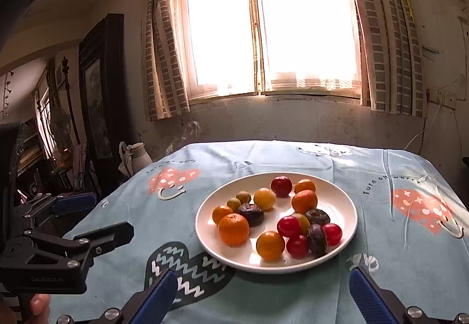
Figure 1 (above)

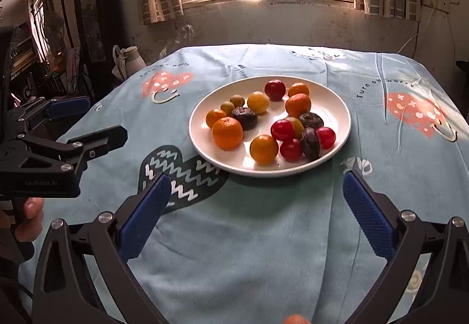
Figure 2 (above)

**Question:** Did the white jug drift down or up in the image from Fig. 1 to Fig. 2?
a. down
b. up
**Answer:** b. up

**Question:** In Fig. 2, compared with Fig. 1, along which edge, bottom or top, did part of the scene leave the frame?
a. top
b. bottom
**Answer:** a. top

